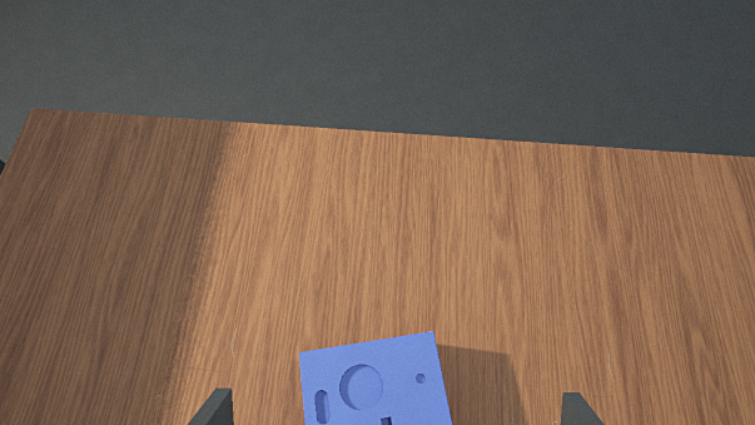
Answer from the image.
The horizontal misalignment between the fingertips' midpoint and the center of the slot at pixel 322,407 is 44 mm.
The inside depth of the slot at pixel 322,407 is 5 mm.
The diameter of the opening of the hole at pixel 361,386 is 32 mm.
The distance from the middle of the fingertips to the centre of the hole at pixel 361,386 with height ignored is 31 mm.
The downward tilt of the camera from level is 64 degrees.
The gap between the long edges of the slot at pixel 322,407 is 10 mm.
